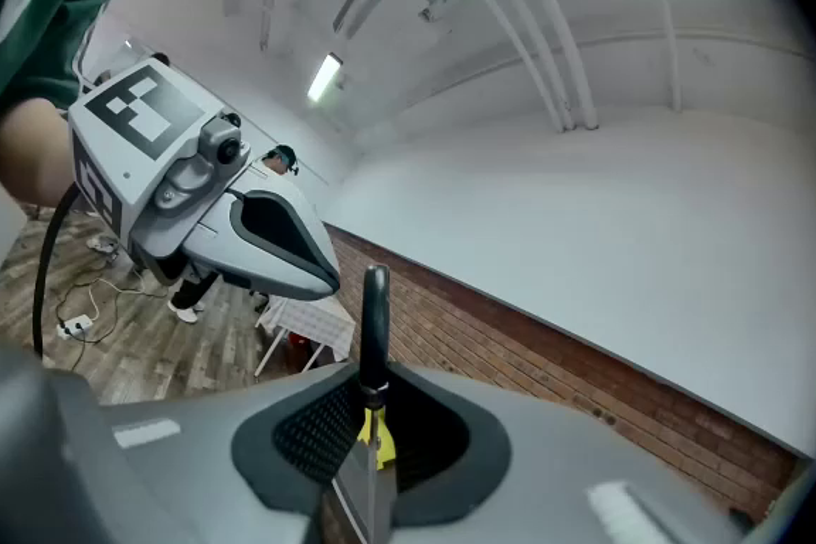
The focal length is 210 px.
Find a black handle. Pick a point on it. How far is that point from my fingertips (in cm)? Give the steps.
Where the fingertips would meet: pixel (366, 362), depth ≈ 10.7 cm
Black handle: pixel (376, 298), depth ≈ 10.2 cm
Ahead = object depth - fingertip depth = 10.2 - 10.7 = -0.5 cm
Right of the fingertips ≈ 0.5 cm
Down from the fingertips ≈ -3.5 cm
Total distance = √(ahead² + right² + down²) = √((-0.5)² + 0.5² + (-3.5)²) = 3.6 cm
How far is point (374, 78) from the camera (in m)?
2.407
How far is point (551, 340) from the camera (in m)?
0.875
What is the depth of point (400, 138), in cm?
328.4
